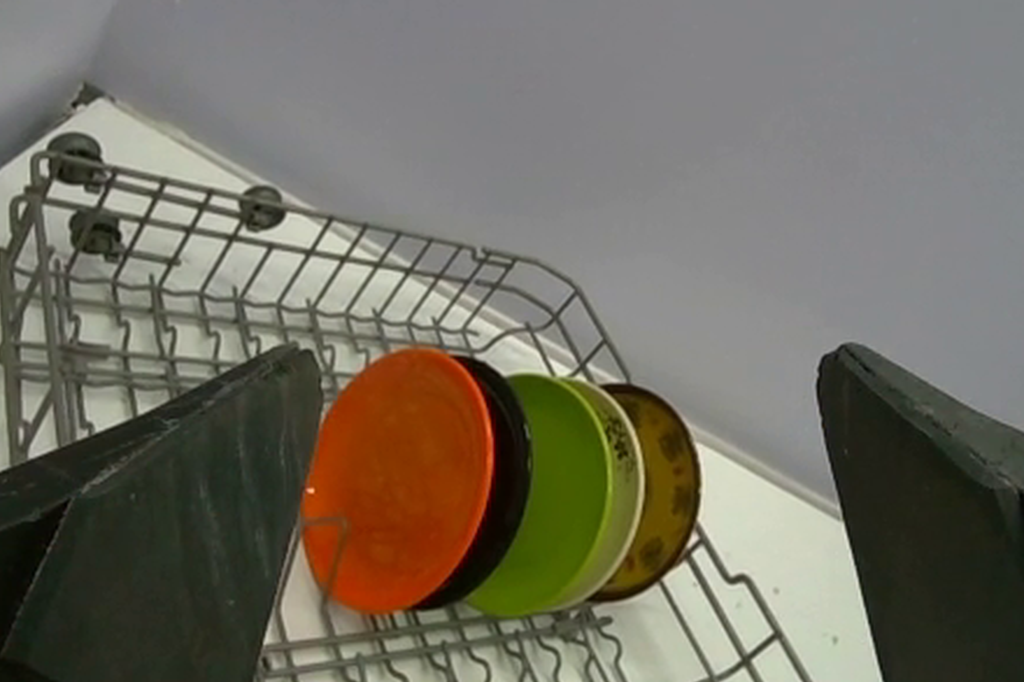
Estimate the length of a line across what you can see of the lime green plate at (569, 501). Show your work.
Real span ≈ 13.3 cm
Edges: (528, 612), (570, 390)
Span in pixels = √((570 − 528)² + (612 − 390)²) = 226 px
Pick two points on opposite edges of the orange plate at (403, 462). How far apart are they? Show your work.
Real span ≈ 14.6 cm
Edges: (365, 610), (434, 351)
Span in pixels = √((434 − 365)² + (610 − 351)²) = 268 px
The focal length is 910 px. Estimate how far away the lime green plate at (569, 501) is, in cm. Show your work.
Depth = focal length × real span / span in pixels = 910 × 13.3 / 226 = 53.6 cm
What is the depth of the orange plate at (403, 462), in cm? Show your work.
Depth = focal length × real span / span in pixels = 910 × 14.6 / 268 = 49.6 cm
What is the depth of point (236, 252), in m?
0.69
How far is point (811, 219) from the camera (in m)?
0.83
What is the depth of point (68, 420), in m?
0.49
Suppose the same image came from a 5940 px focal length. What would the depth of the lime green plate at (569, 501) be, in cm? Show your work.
Depth = focal length × real span / span in pixels = 5940 × 13.3 / 226 = 349.6 cm
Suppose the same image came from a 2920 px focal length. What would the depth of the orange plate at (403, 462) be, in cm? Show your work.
Depth = focal length × real span / span in pixels = 2920 × 14.6 / 268 = 159.1 cm
